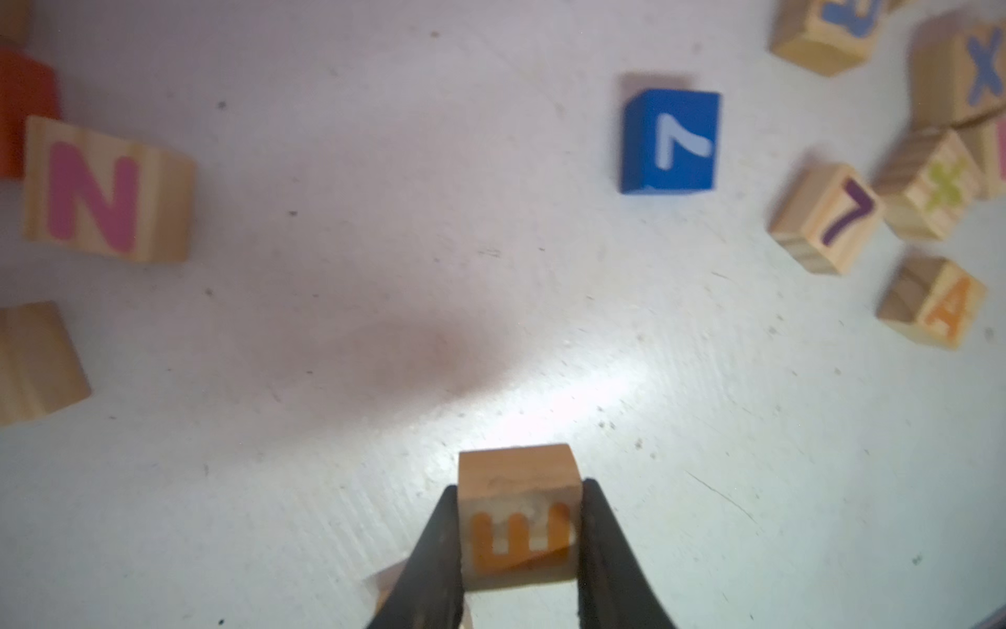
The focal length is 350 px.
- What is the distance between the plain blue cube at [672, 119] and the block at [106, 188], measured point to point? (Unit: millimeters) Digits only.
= 166
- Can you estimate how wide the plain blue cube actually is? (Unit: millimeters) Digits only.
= 31
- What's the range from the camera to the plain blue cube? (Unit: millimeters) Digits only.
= 117
